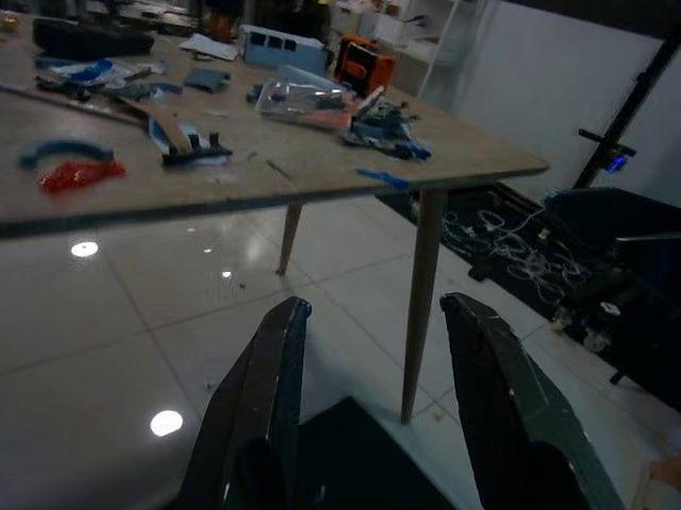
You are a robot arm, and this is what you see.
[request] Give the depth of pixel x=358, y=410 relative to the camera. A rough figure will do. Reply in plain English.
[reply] It's about 1081 mm away.
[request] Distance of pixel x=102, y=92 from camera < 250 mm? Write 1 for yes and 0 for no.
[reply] 0
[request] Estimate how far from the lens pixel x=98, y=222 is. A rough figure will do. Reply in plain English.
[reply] That's 346 mm.
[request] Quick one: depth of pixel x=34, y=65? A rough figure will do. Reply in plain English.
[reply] Around 552 mm.
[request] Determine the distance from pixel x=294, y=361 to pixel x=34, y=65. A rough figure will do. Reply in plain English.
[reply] Looks like 659 mm.
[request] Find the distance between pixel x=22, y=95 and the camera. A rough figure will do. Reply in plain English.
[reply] Maybe 471 mm.
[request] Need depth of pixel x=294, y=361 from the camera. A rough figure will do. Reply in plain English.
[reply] I'd estimate 88 mm.
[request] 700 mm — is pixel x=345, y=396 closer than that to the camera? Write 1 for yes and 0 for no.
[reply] 0
